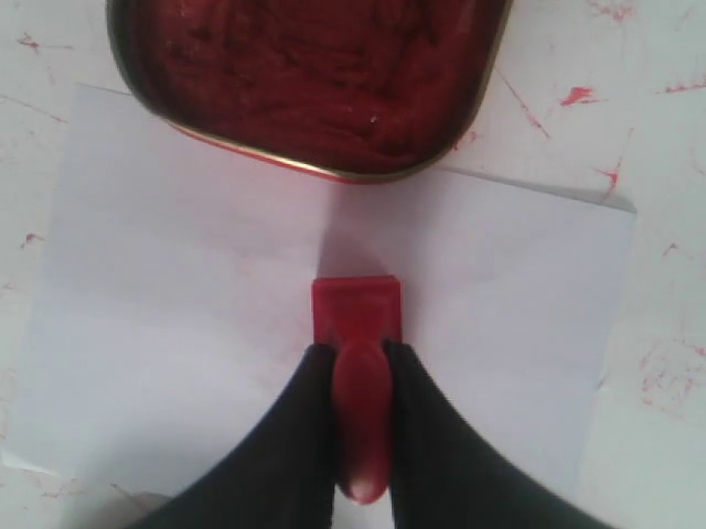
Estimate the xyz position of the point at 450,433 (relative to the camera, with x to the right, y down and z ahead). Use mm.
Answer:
(15, 29, 81)

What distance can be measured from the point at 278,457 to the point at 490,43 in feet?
0.332

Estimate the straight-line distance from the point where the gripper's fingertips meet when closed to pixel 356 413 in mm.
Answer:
25

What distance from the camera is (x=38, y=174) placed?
0.458 ft

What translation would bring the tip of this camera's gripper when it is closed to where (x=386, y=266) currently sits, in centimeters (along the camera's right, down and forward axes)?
(0.8, -2.5, 2.4)

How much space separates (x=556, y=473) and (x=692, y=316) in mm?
56

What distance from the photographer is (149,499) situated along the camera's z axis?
0.484 feet

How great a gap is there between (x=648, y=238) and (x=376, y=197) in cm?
7.3

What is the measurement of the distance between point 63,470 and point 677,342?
16.8cm

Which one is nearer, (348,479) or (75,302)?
(348,479)

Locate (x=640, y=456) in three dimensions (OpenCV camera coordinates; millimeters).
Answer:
(79, 59, 150)

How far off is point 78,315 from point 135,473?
0.045 metres

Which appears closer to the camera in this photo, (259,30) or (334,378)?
(334,378)

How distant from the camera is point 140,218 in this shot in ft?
0.463

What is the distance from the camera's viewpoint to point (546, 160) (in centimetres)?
14.3

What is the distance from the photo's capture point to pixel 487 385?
0.484ft

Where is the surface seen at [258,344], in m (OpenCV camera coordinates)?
(-0.025, 0.028, 0.145)

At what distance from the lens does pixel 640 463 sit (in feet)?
0.492

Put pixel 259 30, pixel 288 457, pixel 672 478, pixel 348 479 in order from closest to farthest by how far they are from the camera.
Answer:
pixel 288 457 → pixel 348 479 → pixel 259 30 → pixel 672 478

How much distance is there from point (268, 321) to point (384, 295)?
0.039m

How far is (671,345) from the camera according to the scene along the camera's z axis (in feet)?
0.485

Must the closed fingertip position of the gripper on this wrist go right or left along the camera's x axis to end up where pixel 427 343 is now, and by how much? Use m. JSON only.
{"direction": "right", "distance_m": 0.019}

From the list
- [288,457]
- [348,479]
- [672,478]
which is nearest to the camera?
[288,457]

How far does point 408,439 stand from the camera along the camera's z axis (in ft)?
0.267

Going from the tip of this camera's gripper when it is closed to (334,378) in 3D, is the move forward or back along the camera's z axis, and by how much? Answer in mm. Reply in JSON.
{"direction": "back", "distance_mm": 21}

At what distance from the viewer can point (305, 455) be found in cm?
7.6

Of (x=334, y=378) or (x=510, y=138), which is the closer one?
(x=334, y=378)
